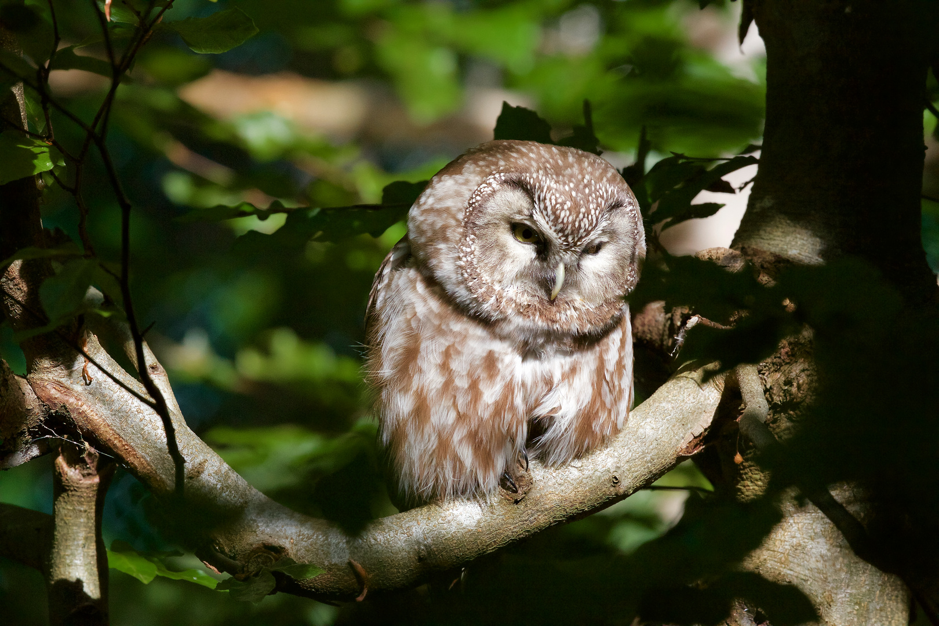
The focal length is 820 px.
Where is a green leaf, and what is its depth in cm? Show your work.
Location: (687, 186)
Endpoints: (650, 216), (755, 157)
Apparent size = sqrt((755 - 650)**2 + (216 - 157)**2) = 120 px
Real size ~ 6.8 cm
Depth = focal length * real size / apparent size = 820 * 6.8 / 120 = 46.5 cm
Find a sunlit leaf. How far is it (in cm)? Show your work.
Location: (152, 566)
Endpoints: (108, 554), (217, 583)
Apparent size = sqrt((217 - 108)**2 + (583 - 554)**2) = 113 px
Real size ~ 5.5 cm
Depth = focal length * real size / apparent size = 820 * 5.5 / 113 = 39.9 cm
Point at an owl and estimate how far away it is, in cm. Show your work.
Location: (504, 318)
Endpoints: (442, 498), (563, 149)
Apparent size = sqrt((563 - 442)**2 + (498 - 149)**2) = 369 px
Real size ~ 20.0 cm
Depth = focal length * real size / apparent size = 820 * 20.0 / 369 = 44.4 cm
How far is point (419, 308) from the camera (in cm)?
44.4
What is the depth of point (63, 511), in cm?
40.0
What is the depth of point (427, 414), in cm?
44.2
